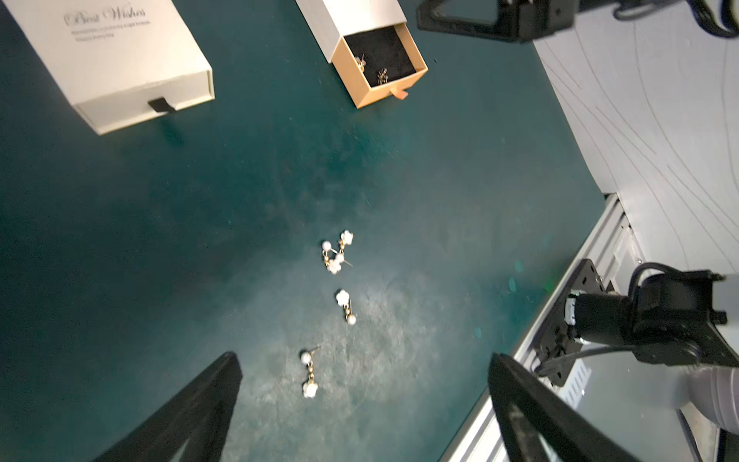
Input: Which half of the frame is the worse place to drop a tool that must not touch the part of the white box near (121, 56), left or right?
1) left 2) right
Output: 1)
Input: Which side of the image is free of the white box near (121, 56), left or right?
1) left 2) right
Output: 2)
